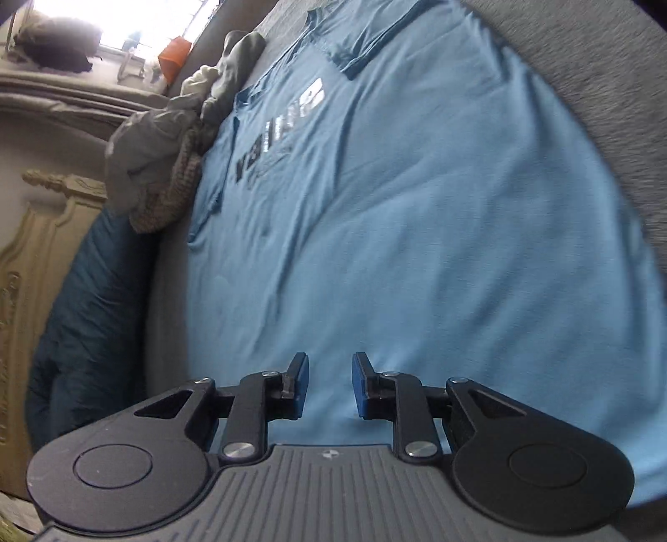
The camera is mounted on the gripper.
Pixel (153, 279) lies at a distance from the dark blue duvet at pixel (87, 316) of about 23.7 centimetres.
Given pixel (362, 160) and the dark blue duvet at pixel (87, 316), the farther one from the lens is the dark blue duvet at pixel (87, 316).
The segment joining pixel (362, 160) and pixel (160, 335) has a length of 59.7 centimetres.
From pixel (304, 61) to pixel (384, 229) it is 31.1 centimetres.
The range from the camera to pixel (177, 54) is 124.7 centimetres.
